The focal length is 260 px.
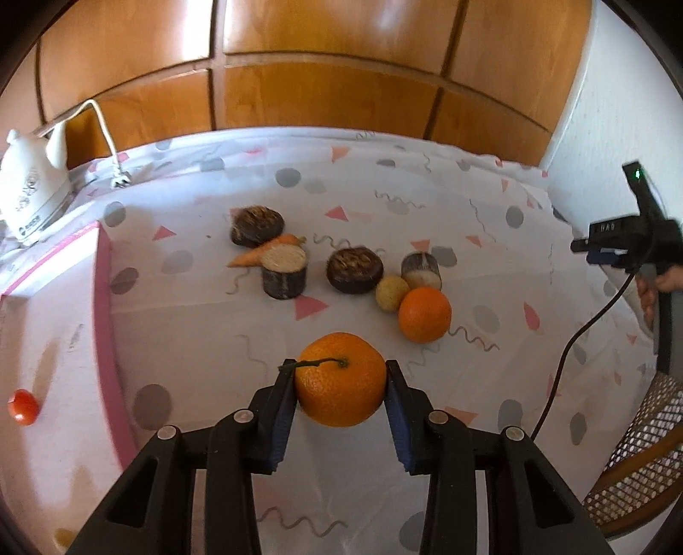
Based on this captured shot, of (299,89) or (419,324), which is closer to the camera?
(419,324)

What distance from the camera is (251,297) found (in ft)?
0.620

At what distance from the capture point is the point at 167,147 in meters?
0.305

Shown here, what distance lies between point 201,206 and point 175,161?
0.158 metres

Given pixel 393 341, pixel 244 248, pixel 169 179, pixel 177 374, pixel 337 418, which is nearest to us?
pixel 337 418

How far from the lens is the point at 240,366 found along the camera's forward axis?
0.509ft

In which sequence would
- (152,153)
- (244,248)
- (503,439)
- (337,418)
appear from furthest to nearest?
(152,153) → (244,248) → (337,418) → (503,439)

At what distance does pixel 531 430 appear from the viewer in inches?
5.64

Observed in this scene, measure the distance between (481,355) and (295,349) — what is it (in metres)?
0.144

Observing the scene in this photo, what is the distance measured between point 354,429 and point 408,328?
0.075 metres

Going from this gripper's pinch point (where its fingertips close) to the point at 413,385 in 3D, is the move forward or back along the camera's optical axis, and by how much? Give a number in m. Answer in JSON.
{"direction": "forward", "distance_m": 0.034}

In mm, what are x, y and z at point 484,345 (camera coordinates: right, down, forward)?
(121, 40, 193)

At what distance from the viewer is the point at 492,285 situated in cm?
24.0

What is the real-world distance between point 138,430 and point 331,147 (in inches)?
13.88

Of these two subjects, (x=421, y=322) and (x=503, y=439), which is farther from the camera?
(x=421, y=322)

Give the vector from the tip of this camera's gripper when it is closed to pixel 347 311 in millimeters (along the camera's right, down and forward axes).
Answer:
(6, -25, 65)

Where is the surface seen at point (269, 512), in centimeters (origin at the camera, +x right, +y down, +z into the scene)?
(-3.7, 11.5, 10.1)

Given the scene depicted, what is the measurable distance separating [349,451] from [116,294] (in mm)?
218

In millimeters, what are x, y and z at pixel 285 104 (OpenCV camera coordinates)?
(-87, -314, 335)

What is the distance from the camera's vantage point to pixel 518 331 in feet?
0.679

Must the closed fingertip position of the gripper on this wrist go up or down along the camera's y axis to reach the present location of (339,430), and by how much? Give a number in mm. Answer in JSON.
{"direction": "down", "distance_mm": 42}

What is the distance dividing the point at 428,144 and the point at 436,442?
0.517 m

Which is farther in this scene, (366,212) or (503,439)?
(366,212)

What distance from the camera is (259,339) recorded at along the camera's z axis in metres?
0.170

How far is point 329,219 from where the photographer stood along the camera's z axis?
0.265m

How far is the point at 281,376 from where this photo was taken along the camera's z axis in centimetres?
9.9

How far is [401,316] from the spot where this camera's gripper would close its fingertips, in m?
0.067
